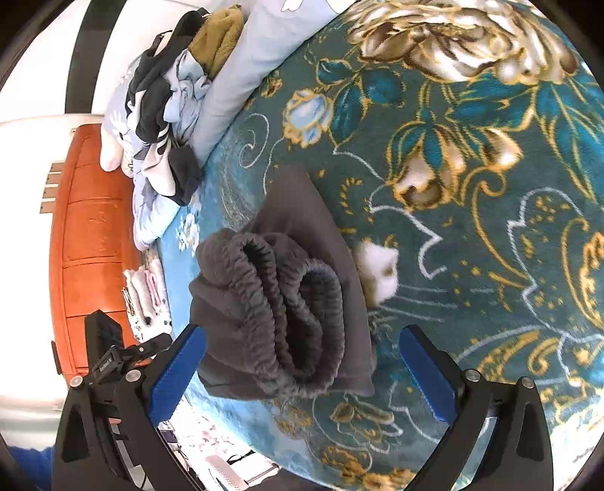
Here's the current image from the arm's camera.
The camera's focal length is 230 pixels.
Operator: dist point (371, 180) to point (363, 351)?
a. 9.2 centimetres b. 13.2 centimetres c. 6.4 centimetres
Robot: b.
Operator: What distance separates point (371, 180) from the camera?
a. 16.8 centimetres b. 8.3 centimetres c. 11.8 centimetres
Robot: a.
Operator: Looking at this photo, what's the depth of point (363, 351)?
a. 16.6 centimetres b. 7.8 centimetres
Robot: a.
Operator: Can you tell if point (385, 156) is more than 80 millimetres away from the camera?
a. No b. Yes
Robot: b.
